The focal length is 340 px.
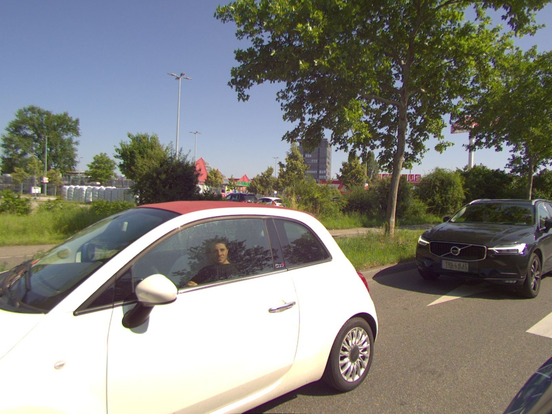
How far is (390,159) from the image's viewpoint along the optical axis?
13492 millimetres

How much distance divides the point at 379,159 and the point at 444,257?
7.84 metres

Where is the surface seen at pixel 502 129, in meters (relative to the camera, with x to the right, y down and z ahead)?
(14.30, -4.70, 21.85)

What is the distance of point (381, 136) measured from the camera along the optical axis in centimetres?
1372

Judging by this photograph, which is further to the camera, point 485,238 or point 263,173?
point 263,173

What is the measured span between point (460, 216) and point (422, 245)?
1771 millimetres

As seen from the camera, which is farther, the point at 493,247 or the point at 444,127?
the point at 444,127

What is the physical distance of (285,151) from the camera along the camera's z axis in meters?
28.8

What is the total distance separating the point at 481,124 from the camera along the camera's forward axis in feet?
64.6

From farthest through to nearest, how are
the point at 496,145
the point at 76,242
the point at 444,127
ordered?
the point at 496,145 > the point at 444,127 > the point at 76,242

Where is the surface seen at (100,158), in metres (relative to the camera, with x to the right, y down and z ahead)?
(-28.70, -7.60, 55.49)

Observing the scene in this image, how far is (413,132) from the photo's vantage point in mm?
12959

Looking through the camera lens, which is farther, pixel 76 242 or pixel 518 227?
pixel 518 227

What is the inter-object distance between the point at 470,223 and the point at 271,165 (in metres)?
42.1

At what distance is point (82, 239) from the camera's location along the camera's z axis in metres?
2.67

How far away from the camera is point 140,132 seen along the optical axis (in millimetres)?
34028

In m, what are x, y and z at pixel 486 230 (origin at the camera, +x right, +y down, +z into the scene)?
(3.57, 0.38, 5.86)

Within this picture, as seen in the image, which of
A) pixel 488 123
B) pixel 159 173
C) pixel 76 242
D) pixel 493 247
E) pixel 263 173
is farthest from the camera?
pixel 263 173

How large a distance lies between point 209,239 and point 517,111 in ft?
68.4

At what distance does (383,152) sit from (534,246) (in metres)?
8.79

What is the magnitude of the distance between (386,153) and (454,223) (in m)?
6.64

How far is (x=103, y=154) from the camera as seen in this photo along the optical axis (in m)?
56.9

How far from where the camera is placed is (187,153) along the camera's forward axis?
1538cm
